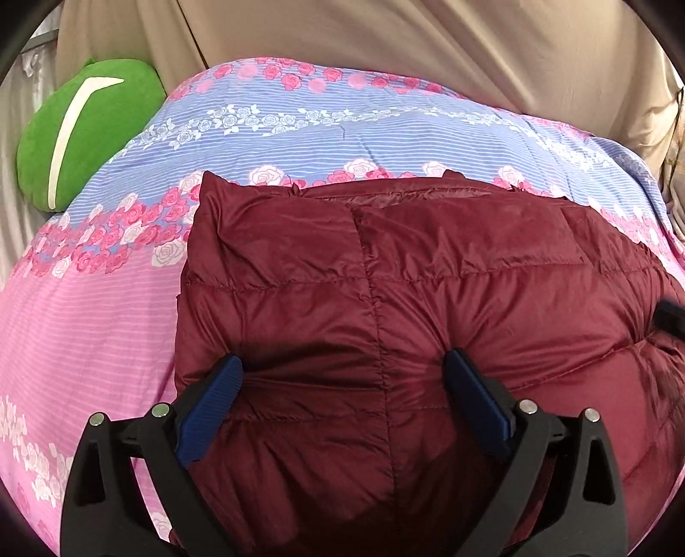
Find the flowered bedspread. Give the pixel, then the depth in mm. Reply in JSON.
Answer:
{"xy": [300, 124], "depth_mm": 333}

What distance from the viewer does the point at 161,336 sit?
14.5 centimetres

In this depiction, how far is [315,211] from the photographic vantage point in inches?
5.66

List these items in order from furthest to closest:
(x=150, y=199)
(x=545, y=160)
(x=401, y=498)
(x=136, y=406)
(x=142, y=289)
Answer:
(x=545, y=160) → (x=150, y=199) → (x=142, y=289) → (x=136, y=406) → (x=401, y=498)

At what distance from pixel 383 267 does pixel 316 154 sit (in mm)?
219

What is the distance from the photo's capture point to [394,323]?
0.11 meters

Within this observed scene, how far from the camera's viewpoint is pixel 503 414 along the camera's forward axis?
0.213 feet

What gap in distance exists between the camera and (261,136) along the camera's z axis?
30.7 cm

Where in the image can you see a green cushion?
(81, 129)

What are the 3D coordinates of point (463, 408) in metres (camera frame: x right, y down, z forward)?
(0.048, 0.051, 0.090)

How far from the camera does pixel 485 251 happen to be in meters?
0.12

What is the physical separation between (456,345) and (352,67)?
483 mm

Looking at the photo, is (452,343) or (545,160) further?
(545,160)

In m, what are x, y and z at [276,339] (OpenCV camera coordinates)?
(-0.029, 0.025, 0.108)

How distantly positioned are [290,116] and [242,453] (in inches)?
16.00

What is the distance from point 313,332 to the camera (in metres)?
0.11

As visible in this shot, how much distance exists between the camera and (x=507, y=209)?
0.14 metres

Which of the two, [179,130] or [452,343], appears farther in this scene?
[179,130]

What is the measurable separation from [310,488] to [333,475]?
12mm
